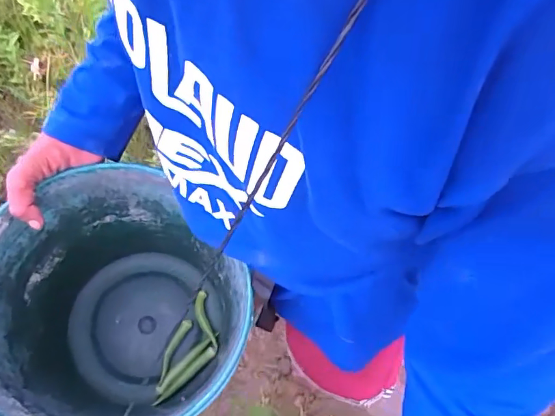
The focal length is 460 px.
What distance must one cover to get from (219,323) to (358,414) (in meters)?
0.56

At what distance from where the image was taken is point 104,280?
755 mm

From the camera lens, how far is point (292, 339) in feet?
2.70

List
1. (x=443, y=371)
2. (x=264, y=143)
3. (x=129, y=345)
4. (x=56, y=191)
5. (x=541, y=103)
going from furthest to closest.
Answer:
(x=129, y=345), (x=56, y=191), (x=443, y=371), (x=264, y=143), (x=541, y=103)

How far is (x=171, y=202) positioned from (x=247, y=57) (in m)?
0.40

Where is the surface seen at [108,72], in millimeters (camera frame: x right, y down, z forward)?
(-173, -138, 467)

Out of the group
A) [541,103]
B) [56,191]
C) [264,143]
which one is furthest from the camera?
[56,191]

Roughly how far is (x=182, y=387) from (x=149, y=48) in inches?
22.94

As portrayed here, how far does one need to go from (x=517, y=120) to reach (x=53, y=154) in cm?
44.8

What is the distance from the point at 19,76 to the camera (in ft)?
4.44

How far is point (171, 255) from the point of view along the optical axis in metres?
0.79

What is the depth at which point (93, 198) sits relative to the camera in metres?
0.56

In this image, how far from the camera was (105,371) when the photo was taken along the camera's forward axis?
0.69m

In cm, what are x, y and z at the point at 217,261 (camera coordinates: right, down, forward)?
(-8.6, 7.8, 65.6)

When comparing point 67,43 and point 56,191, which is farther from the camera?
point 67,43

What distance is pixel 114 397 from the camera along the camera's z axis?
0.68 metres

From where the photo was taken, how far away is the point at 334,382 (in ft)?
2.52

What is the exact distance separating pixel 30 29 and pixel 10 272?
1.13 metres

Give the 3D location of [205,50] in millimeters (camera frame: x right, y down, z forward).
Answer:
(-36, -78, 226)

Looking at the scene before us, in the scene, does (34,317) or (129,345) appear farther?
(129,345)

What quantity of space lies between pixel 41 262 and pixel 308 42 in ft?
1.75

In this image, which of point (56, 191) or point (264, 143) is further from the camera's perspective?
point (56, 191)

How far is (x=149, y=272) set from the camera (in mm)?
777
